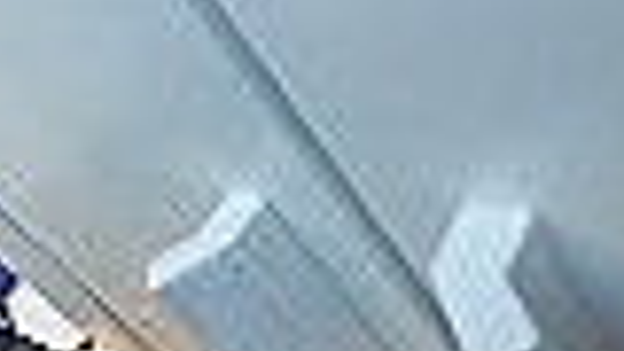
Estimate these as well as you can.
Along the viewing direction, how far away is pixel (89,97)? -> Approximately 6.9in.
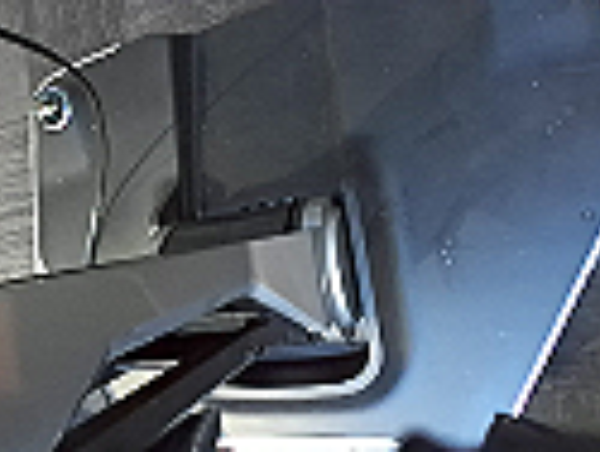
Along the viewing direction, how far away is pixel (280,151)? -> Approximately 18.1in.
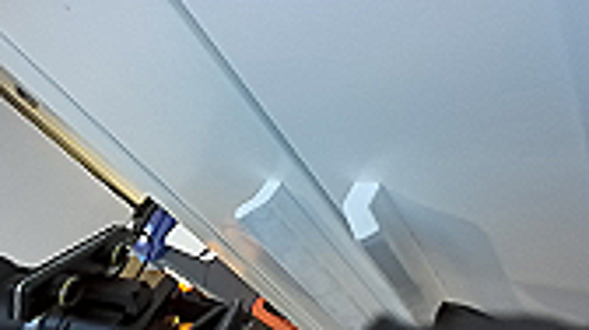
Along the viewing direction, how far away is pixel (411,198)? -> Approximately 5.0in.
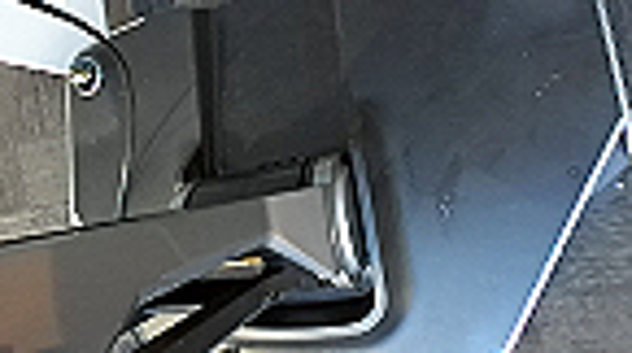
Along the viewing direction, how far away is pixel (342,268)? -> Approximately 12.8in.
